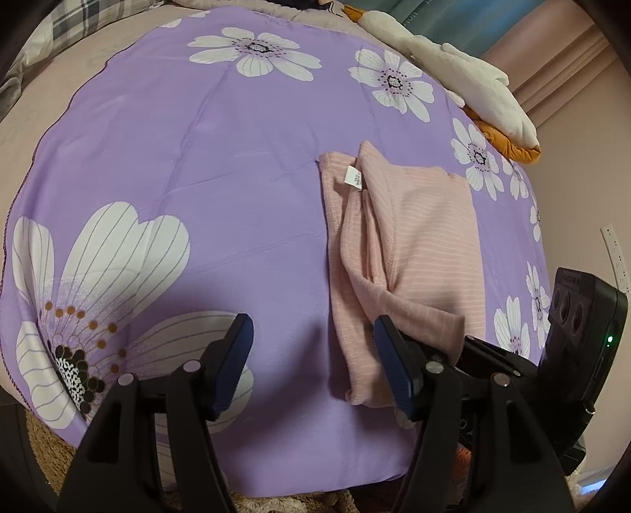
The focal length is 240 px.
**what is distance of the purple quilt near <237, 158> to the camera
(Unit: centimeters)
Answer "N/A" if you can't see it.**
19.3

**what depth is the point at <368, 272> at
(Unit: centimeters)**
17.7

